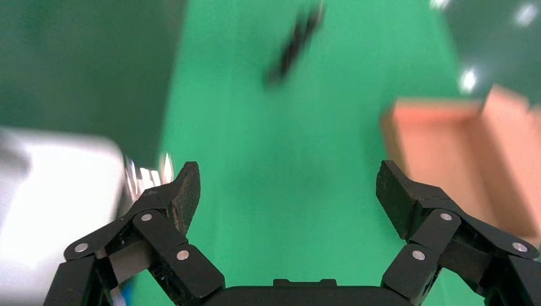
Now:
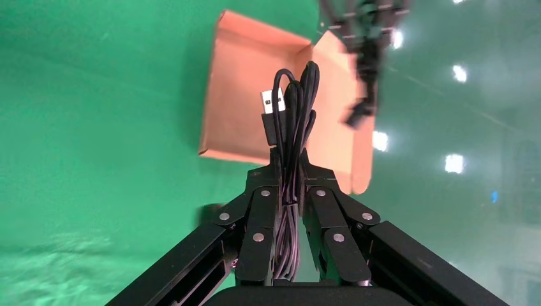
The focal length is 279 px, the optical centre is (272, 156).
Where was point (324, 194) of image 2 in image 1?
on the gripper
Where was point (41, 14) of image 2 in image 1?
[254, 112]
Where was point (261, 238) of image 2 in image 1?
on the gripper
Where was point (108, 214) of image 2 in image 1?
hidden
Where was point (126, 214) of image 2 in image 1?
hidden
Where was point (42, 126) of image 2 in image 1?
[277, 211]
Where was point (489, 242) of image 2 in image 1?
out of view
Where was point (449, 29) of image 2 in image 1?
out of view
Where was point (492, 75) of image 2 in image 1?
out of view
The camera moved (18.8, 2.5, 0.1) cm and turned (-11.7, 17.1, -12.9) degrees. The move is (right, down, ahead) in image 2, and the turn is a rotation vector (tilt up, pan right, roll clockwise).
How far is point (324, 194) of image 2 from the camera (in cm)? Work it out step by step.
Same point in image 1: it moves with the camera, so can't triangulate
Depth by eye ≈ 11.3 cm
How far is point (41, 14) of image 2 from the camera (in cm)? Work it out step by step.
Same point in image 1: (254, 112)
Lens distortion: small
With the camera's turn undone = (254, 112) rotated by (11.7, -17.1, 12.9) degrees = (182, 32)
Disparity in x = 182 − 41 = 141 px
Pixels from centre = 182 − 272 = -90 px
Depth = (focal length × move right − pixels from centre × move ahead) ÷ disparity = (279 × 18.8 − (-90) × 0.1) ÷ 141 = (5245.2 − (-9)) ÷ 141 = 5254.2 ÷ 141 = 37.3 cm
